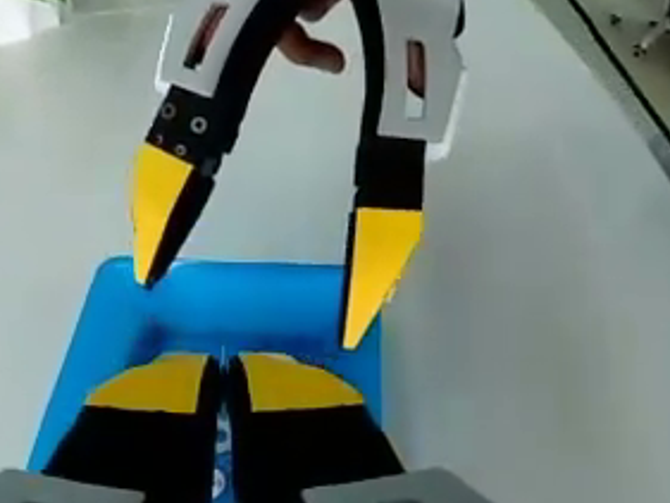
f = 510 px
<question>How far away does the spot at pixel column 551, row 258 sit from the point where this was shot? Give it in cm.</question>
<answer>28.6</answer>
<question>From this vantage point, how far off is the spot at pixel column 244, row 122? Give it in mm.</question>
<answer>361</answer>
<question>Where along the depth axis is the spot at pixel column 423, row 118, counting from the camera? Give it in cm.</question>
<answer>15.4</answer>
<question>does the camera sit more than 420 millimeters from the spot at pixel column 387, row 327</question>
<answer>Nope.</answer>
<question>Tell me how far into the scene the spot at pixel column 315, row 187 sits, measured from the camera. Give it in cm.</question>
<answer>32.1</answer>
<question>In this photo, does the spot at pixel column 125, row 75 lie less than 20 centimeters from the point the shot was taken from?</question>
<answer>Nope.</answer>
